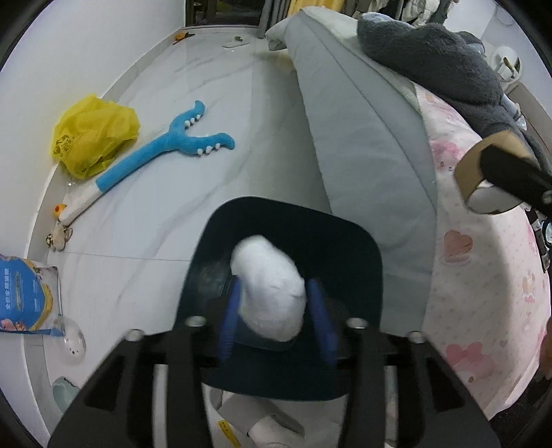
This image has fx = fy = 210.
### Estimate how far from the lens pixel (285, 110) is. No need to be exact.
About 771 mm.

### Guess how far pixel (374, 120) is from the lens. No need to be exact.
That's 248 mm.

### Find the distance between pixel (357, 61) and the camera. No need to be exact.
Depth: 273 mm.

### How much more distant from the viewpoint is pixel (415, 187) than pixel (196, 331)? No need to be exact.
Pixel (415, 187) sits 121 mm further back.

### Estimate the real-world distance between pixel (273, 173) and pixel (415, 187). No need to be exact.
roughly 479 mm

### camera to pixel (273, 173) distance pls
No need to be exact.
Looks like 626 mm.

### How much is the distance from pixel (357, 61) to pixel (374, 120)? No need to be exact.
It comes to 153 mm.

